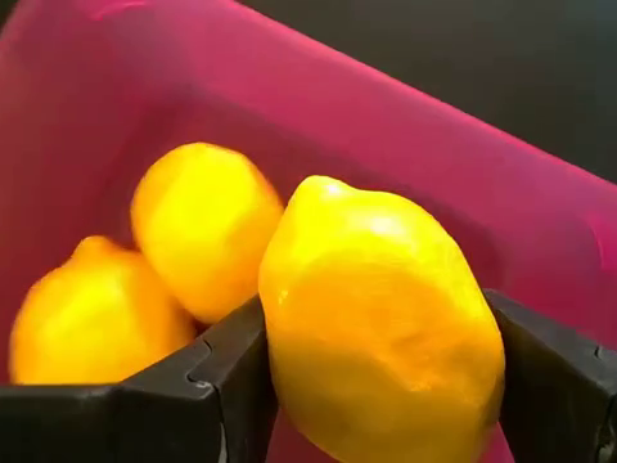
Q1. Need the closer of the point at (500,417) and the point at (241,219) to the camera.
A1. point at (500,417)

Q2. Give me the range from the camera to the point at (75,188). (in m) Digits only.
A2. 0.165

Q3. Guess how far the point at (156,261) is from the lens. (in m) Digits only.
A3. 0.136

Q4. distance from camera to the point at (399,359)? (in m) Digits only.
A4. 0.073

Q5. I'm wondering how far the point at (399,359) is from the point at (156,261). (in m) Digits only.
A5. 0.092

